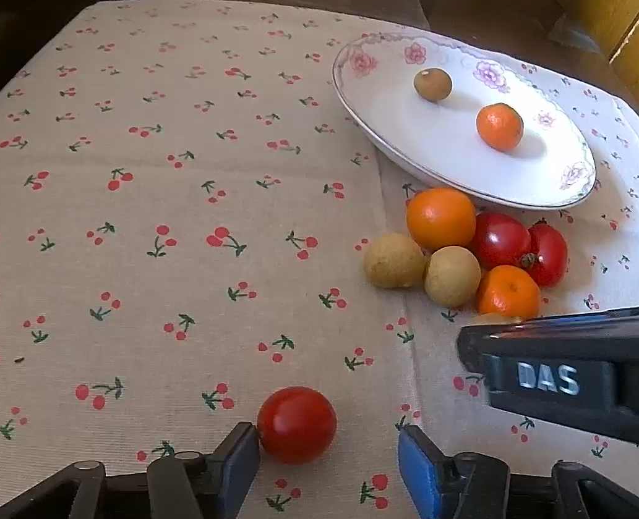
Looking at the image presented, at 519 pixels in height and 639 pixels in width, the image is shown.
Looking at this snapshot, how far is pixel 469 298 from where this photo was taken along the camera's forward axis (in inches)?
8.18

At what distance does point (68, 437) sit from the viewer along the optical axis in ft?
0.480

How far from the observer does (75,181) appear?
0.215 meters

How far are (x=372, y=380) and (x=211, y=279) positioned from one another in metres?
0.082

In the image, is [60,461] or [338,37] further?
[338,37]

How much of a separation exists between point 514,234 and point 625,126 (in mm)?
309

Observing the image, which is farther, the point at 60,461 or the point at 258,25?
the point at 258,25

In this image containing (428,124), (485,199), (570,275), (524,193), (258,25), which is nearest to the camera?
(485,199)

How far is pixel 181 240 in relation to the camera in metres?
0.209

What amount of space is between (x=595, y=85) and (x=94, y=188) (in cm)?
119.9

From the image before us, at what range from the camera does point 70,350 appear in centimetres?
16.6

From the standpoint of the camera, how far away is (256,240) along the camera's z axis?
21.8cm

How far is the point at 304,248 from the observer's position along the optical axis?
22.1 centimetres

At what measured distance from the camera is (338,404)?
7.05 inches

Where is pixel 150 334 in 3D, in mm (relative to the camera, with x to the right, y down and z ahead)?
(-69, 29, 179)

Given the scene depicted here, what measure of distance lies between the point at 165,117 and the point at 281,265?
0.126 m

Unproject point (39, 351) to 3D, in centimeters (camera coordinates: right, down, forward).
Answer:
(-11.5, 3.4, 16.2)

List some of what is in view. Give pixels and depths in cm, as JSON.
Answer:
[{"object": "single red tomato", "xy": [297, 424], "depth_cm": 14.8}, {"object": "cherry-print tablecloth", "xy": [117, 233], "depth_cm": 20.4}]
